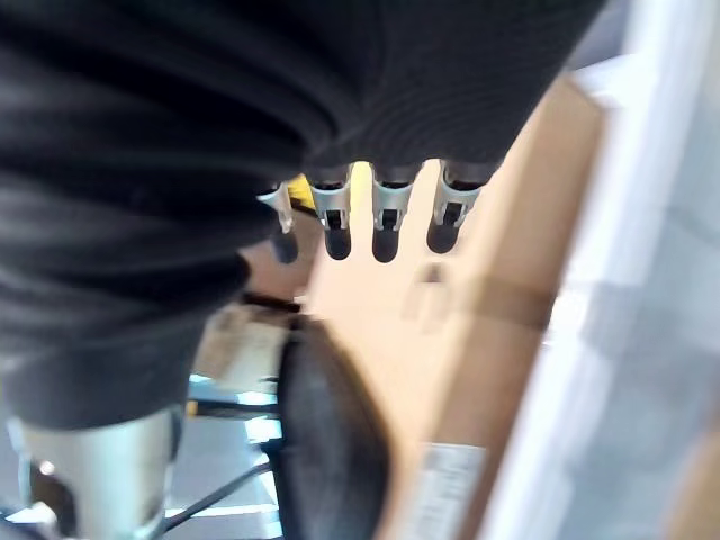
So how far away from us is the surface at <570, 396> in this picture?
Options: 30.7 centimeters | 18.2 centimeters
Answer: 30.7 centimeters
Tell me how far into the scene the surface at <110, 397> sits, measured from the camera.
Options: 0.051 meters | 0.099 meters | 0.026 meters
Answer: 0.099 meters
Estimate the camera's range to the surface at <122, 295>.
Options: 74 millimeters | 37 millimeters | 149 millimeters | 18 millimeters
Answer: 74 millimeters
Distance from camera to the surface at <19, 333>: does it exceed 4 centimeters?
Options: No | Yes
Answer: Yes
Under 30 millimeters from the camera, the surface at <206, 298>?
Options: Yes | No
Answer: No
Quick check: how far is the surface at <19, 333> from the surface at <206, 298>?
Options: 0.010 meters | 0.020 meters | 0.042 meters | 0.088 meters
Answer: 0.042 meters
